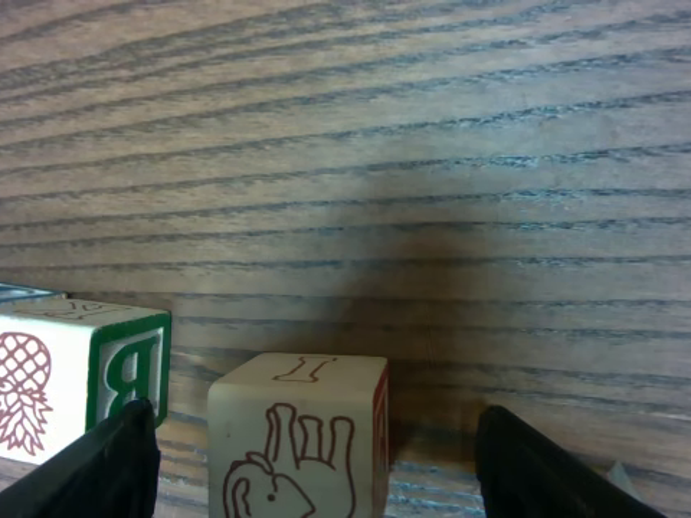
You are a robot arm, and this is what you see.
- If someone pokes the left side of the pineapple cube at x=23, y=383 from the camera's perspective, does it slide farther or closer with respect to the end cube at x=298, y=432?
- closer
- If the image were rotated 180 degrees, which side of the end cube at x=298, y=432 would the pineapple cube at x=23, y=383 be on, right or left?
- right
